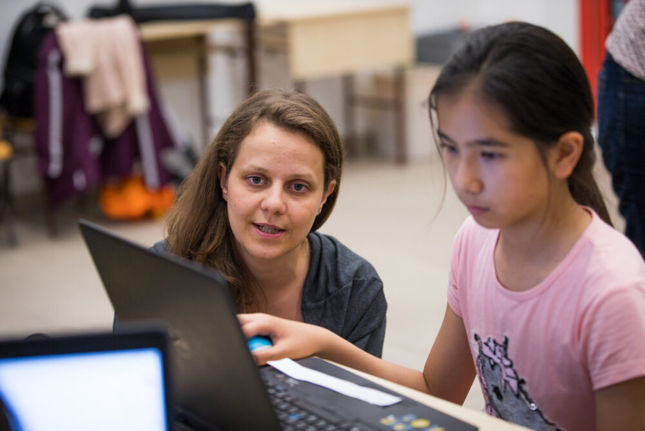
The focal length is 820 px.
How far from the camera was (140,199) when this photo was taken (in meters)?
3.92

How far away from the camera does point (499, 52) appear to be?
3.02ft

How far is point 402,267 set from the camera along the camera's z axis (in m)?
3.24

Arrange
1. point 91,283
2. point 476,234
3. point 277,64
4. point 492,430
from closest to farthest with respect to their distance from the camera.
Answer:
point 492,430
point 476,234
point 91,283
point 277,64

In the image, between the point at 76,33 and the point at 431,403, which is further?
the point at 76,33

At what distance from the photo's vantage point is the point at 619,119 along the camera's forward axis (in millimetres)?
1797

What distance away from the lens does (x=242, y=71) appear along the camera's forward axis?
4.95 metres

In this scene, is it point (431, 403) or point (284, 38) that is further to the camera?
point (284, 38)

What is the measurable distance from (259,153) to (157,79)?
3.57 m

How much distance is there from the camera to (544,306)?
0.98m

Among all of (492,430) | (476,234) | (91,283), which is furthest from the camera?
(91,283)

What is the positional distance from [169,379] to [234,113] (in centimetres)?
74

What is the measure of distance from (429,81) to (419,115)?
22 centimetres

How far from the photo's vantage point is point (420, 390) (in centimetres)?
122

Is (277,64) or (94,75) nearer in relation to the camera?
(94,75)

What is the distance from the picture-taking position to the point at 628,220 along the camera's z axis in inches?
74.3

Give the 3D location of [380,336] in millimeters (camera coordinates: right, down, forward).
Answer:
(97, 202, 1367)

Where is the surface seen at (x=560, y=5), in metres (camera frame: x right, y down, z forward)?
(1.49, -1.31, 5.11)

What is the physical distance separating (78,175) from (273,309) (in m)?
2.59

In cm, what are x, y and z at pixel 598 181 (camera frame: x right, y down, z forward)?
(37, -5, 111)

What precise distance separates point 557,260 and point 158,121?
3.09m

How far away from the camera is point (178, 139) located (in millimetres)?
4719

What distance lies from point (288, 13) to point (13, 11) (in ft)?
4.74
